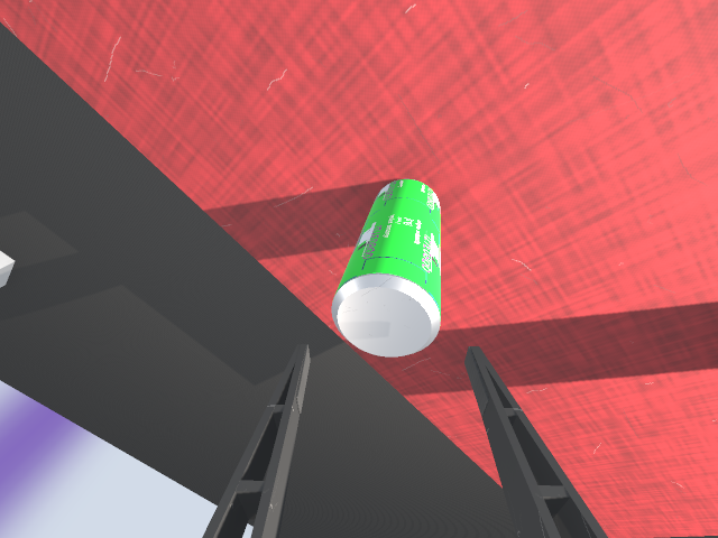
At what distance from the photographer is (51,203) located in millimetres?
1645

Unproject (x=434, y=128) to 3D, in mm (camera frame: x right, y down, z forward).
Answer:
(52, -98, 223)

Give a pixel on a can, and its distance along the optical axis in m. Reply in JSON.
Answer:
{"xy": [394, 275], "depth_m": 0.141}

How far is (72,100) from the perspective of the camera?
1.30 m

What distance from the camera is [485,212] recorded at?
0.816 feet

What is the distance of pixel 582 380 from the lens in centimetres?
32.5

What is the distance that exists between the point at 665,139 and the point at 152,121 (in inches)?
14.47

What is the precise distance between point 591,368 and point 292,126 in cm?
35.2

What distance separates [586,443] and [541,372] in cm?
13.6

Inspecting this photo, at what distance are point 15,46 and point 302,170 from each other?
176.2cm

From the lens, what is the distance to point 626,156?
0.686ft

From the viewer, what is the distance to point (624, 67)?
0.18 metres

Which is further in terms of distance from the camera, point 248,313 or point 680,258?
point 248,313

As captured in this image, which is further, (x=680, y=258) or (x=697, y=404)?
(x=697, y=404)

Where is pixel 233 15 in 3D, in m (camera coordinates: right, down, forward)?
(-0.081, -0.165, 0.209)

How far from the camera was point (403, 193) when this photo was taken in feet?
0.72

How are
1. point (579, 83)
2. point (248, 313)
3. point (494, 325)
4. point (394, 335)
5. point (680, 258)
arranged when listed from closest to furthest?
point (394, 335) → point (579, 83) → point (680, 258) → point (494, 325) → point (248, 313)

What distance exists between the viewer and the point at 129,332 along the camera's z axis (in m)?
2.17
